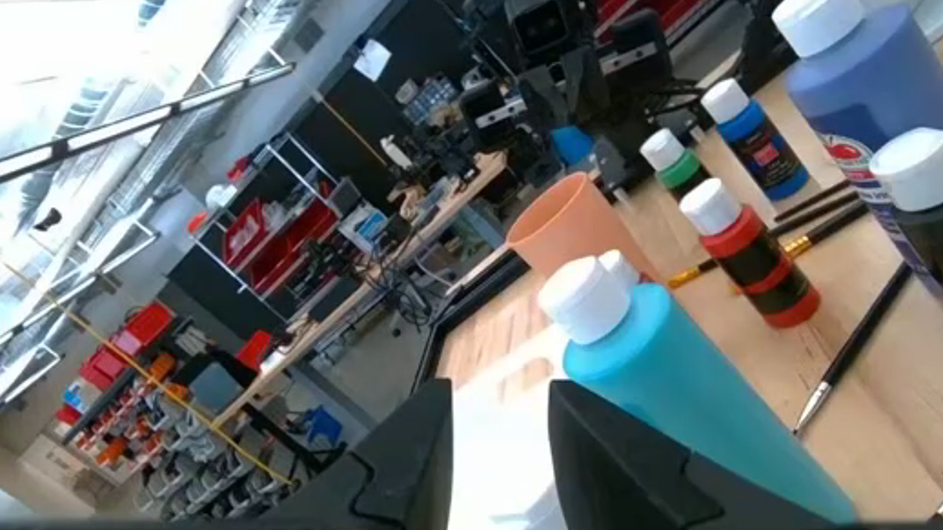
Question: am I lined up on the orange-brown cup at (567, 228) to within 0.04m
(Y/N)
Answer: N.

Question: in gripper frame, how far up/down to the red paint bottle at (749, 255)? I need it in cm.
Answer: Down by 3.2cm.

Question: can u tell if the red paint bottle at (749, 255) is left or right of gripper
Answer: Right.

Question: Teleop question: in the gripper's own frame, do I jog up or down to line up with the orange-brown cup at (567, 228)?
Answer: Down.

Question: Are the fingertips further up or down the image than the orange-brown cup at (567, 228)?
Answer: Down.

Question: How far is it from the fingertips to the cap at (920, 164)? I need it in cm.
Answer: 21.5cm.

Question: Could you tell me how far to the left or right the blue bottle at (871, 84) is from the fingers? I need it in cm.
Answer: Right by 16.1cm.

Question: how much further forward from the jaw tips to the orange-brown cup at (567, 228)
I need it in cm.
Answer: 31.8cm.

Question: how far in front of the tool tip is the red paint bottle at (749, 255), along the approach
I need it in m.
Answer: 0.231m.

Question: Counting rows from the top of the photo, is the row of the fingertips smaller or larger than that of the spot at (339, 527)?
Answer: Smaller.

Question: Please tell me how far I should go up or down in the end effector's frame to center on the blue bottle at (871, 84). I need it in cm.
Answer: Up by 6.0cm.

